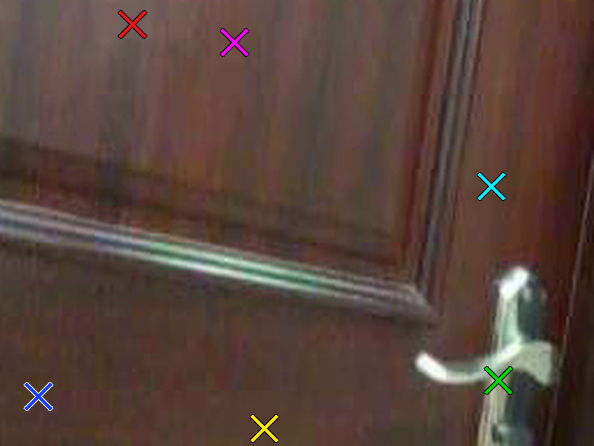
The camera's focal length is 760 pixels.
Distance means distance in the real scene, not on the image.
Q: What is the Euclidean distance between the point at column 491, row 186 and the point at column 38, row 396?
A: 32.3 centimetres.
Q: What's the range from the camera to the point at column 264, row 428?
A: 50.3 centimetres.
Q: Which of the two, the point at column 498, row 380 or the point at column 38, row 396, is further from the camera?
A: The point at column 498, row 380.
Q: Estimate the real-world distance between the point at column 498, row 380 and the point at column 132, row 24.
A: 30.6 centimetres.
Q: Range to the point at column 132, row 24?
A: 47.2 centimetres.
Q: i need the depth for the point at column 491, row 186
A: 54.4 centimetres.
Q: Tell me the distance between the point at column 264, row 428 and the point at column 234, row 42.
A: 18.8 centimetres.
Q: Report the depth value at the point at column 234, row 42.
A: 49.0 centimetres.
